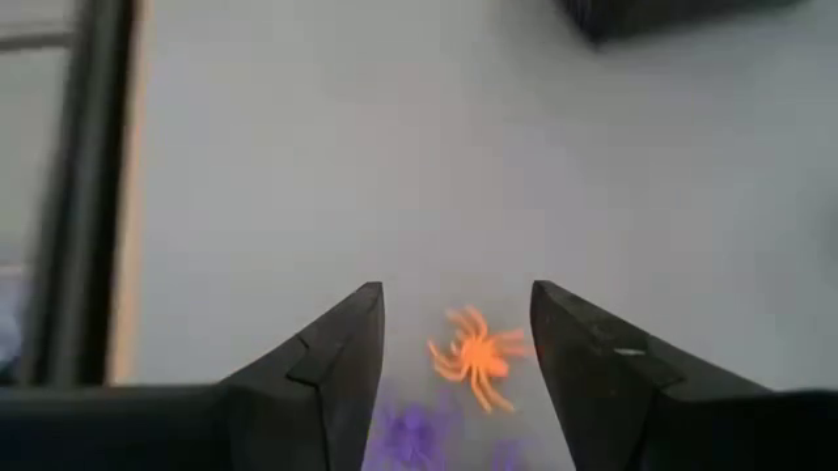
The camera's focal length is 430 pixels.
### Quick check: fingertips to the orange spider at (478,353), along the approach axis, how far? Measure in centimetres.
Around 3 centimetres.

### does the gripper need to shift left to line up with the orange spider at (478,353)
No.

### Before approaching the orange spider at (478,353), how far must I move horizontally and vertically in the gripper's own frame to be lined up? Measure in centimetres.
Right 1 centimetre, down 3 centimetres.

